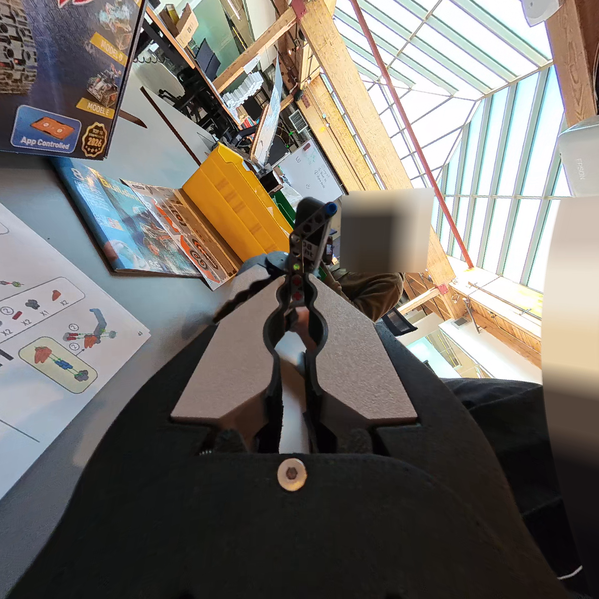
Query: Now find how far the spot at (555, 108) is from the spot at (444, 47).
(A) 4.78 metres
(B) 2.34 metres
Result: B
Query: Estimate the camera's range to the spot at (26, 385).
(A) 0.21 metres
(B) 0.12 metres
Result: B
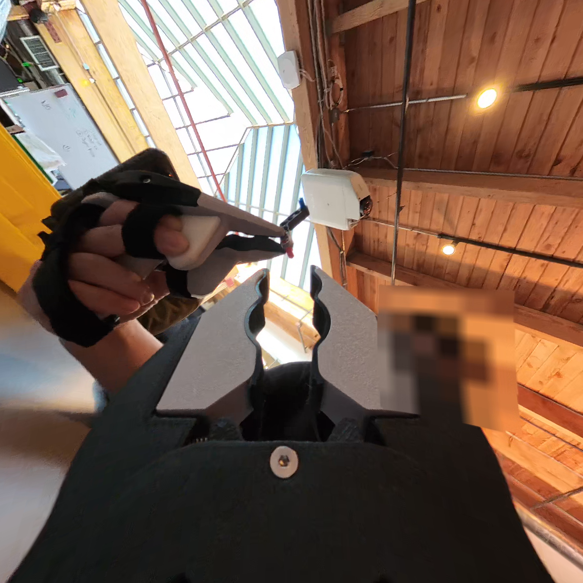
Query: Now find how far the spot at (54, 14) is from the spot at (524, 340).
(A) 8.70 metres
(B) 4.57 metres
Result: A
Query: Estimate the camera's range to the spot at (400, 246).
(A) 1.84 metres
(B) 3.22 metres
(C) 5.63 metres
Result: B
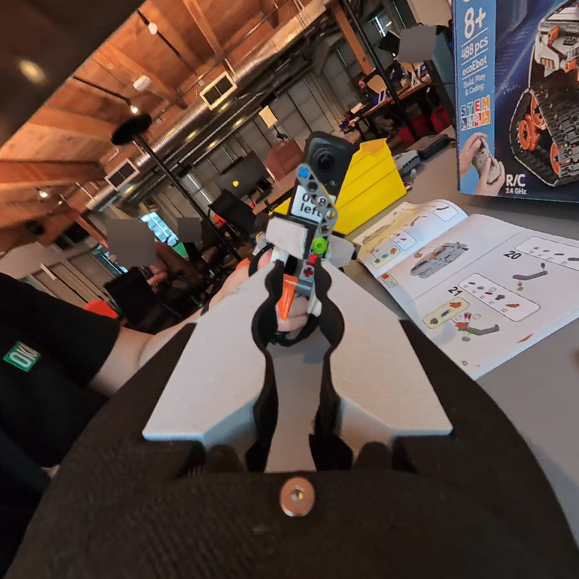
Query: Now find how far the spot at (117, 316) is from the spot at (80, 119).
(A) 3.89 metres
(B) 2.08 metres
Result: A
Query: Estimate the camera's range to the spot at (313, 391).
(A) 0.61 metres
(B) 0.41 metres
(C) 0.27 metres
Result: C
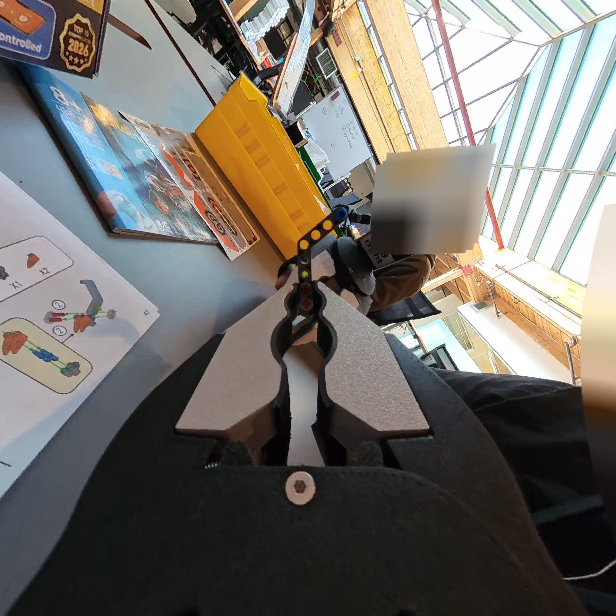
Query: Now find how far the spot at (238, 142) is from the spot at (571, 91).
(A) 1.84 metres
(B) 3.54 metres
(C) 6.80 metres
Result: C
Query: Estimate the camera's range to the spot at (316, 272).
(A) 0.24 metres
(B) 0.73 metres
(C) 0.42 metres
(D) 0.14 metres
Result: A
